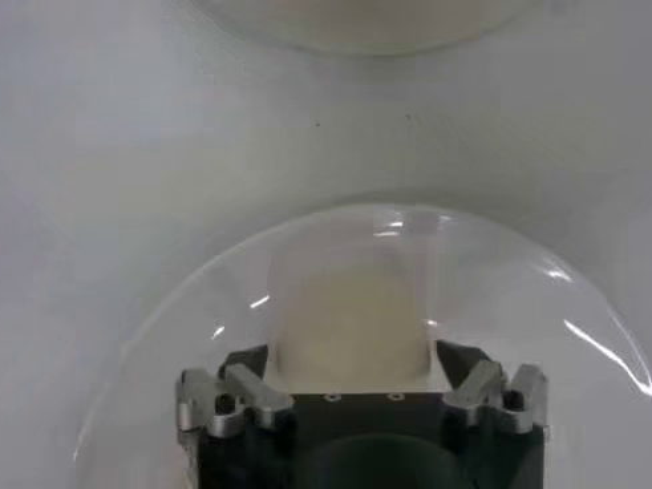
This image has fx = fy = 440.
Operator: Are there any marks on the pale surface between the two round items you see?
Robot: Yes, there are a couple of tiny dark specks on it.
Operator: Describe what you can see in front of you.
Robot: My dark gripper with silver-grey metal joints is at the bottom of the view, with a pale cream, blocky object between its fingers. Below that object is a shiny, pale round plate or dish on a whitish surface. The edge of another pale round item shows at the top.
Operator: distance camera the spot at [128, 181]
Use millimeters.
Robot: ~237 millimeters
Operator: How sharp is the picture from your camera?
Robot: Somewhat soft and blurry.
